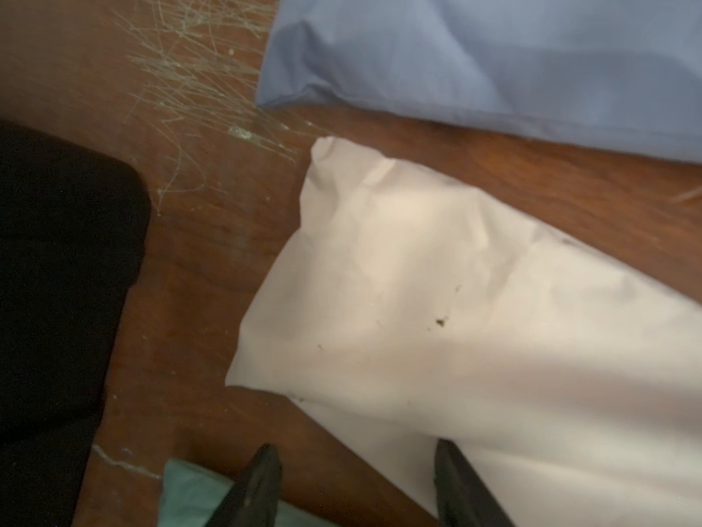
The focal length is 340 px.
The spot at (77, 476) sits 15.3 cm from the camera.
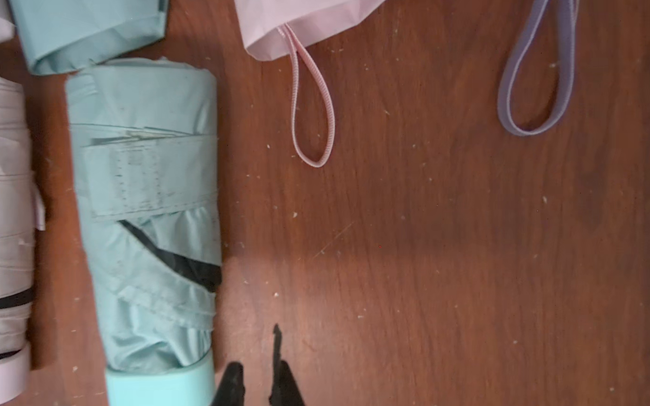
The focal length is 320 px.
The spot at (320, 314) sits 17.0 cm from the camera.
